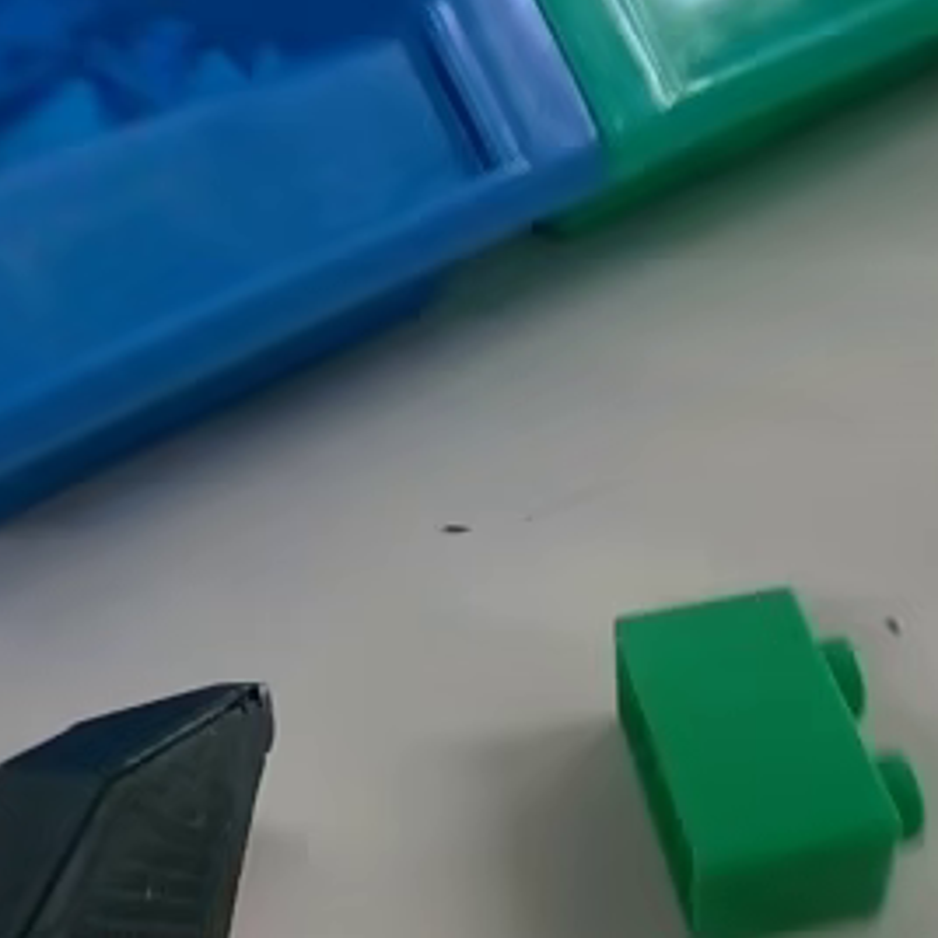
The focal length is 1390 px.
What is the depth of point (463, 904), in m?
0.133
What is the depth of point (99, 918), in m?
0.070
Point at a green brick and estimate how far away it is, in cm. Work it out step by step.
Position in the image: (750, 761)
Edge pixels: (721, 600), (822, 924)
Size in pixels = sqrt((822 - 721)**2 + (924 - 600)**2) = 339 px
Physical size ~ 3.3 cm
Distance from the camera = focal length * physical size / size in pixels = 1390 * 3.3 / 339 = 13.5 cm
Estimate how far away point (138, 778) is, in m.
0.077
